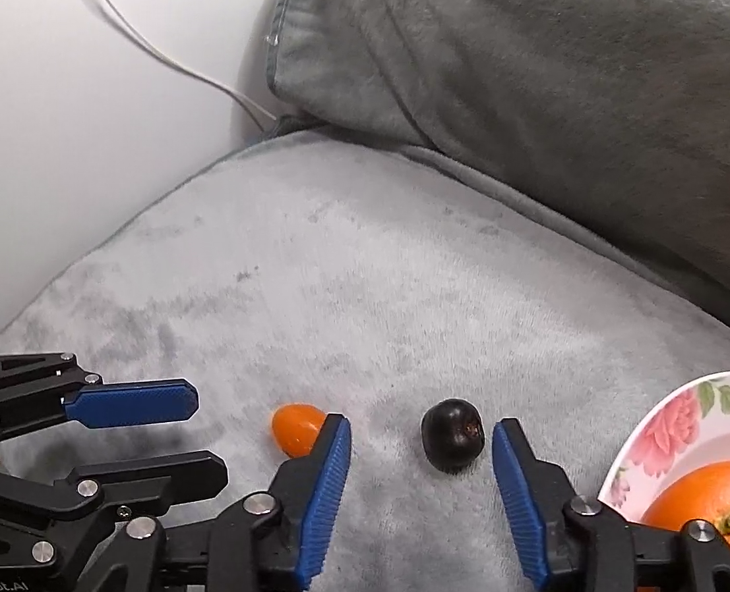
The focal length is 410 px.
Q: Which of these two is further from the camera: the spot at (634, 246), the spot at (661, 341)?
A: spot at (634, 246)
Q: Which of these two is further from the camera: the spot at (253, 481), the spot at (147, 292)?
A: spot at (147, 292)
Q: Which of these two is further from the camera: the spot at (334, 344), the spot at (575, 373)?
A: spot at (334, 344)
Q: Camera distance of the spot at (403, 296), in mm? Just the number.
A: 226
